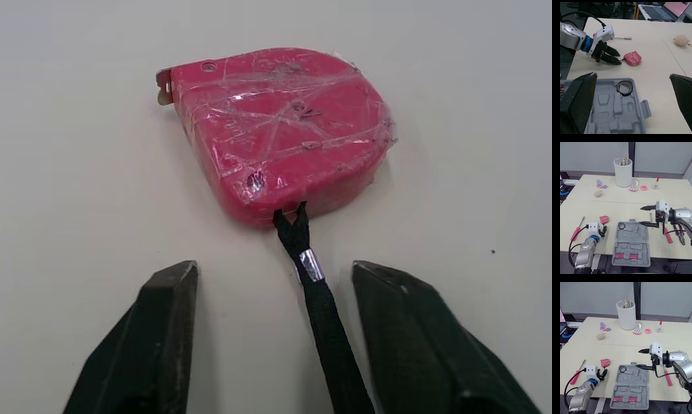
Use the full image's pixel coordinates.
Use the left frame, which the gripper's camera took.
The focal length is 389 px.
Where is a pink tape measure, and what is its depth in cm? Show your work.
Position in the image: (282, 131)
Endpoints: (196, 154), (386, 105)
Apparent size = sqrt((386 - 196)^2 + (154 - 105)^2) = 196 px
Physical size ≈ 5.7 cm
Distance from the camera = focal length * physical size / apparent size = 389 * 5.7 / 196 = 11.3 cm
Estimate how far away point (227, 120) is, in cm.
10.6
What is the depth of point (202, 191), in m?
0.12
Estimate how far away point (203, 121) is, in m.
0.11
